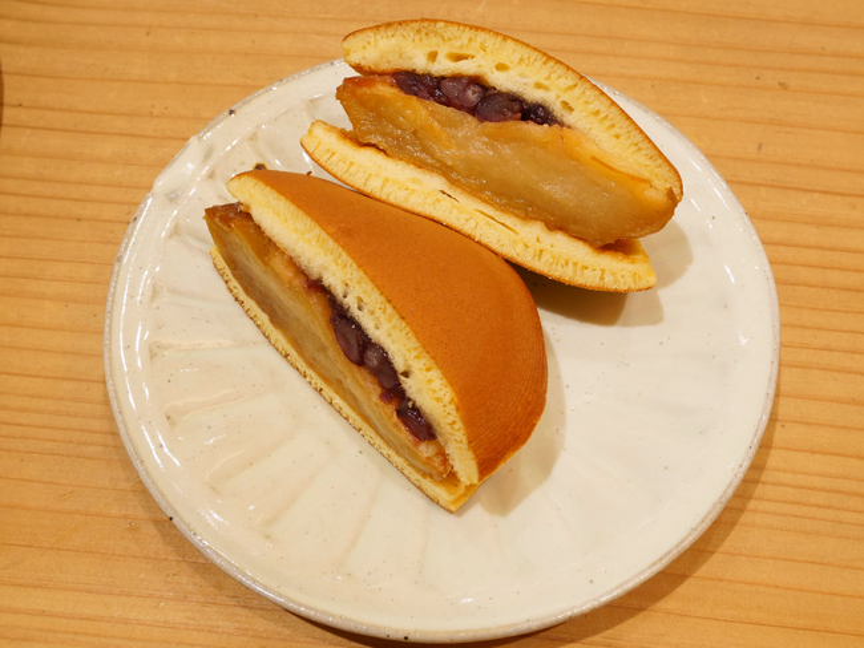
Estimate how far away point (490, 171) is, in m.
0.242
